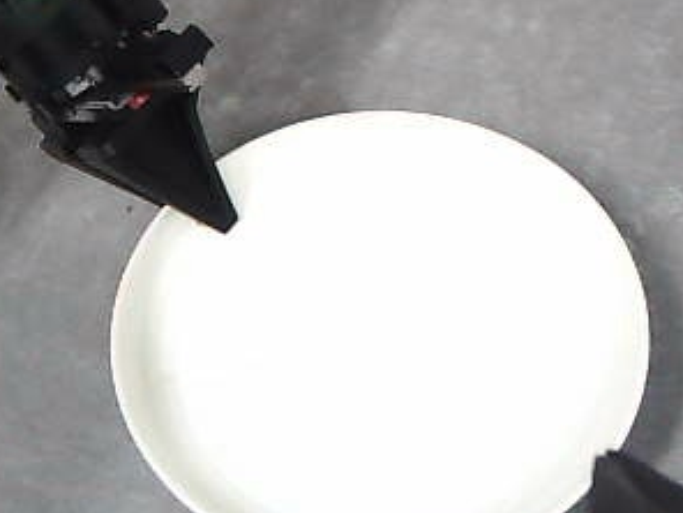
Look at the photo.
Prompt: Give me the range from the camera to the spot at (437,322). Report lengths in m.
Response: It's roughly 0.443 m from the lens.

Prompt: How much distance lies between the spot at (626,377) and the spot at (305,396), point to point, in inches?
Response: Around 4.8 in, point to point.

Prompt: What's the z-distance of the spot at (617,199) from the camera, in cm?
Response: About 46.2 cm.

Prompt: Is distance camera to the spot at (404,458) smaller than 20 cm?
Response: No

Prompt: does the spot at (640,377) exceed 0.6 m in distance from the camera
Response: No

